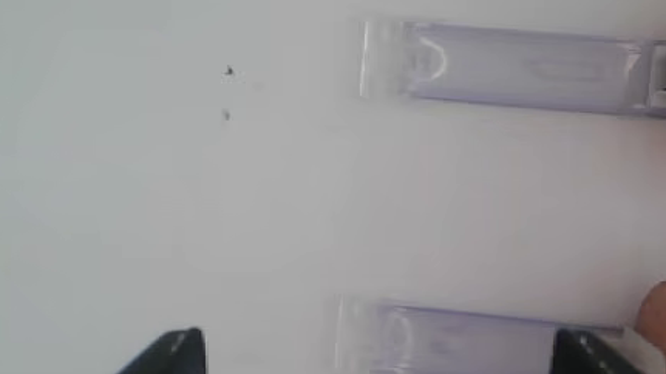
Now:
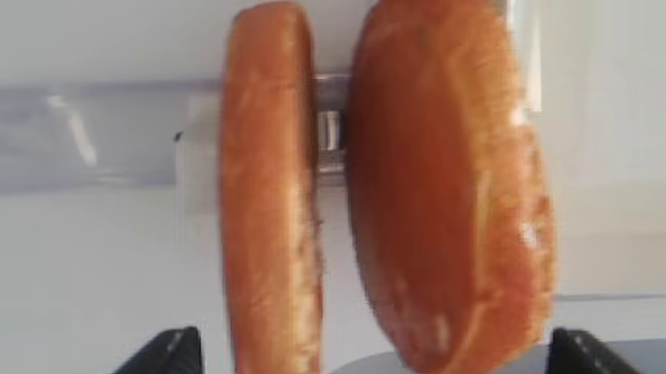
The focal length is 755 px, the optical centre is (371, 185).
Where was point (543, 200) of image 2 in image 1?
out of view
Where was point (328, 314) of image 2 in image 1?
out of view
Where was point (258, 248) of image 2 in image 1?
out of view
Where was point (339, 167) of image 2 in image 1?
out of view
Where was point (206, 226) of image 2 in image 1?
out of view
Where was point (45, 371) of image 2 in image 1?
out of view
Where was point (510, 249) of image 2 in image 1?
out of view
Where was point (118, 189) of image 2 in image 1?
out of view
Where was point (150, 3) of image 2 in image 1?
[560, 269]
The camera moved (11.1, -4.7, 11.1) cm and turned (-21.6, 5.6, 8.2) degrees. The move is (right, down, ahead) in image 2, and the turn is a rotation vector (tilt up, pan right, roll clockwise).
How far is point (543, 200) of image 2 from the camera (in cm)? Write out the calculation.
Same point in image 1: out of view, so can't triangulate
Depth ≈ 15.4 cm
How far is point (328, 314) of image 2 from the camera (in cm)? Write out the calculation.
Same point in image 1: out of view, so can't triangulate
Depth ≈ 27.1 cm
